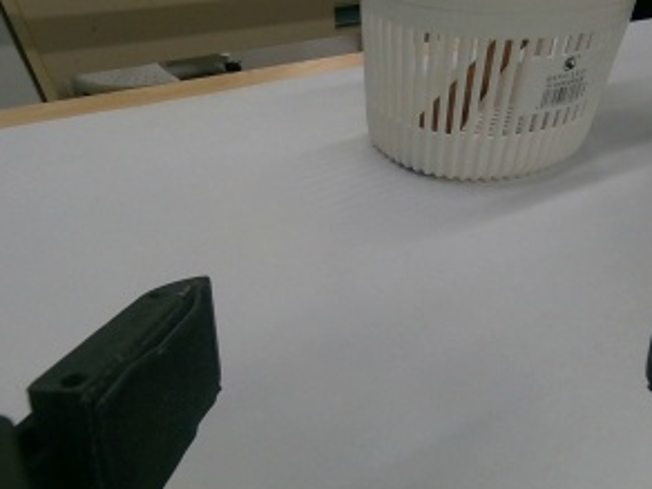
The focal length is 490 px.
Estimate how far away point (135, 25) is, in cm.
121.6
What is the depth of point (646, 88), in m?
0.405
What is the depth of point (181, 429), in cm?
7.9
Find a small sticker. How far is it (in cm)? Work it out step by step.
Location: (559, 83)
Edges: (551, 59), (556, 106)
Size in the image = sqrt((556 - 551)^2 + (106 - 59)^2) = 47 px
Actual size: about 2.6 cm
Depth = focal length * actual size / size in the image = 490 * 2.6 / 47 = 27.1 cm
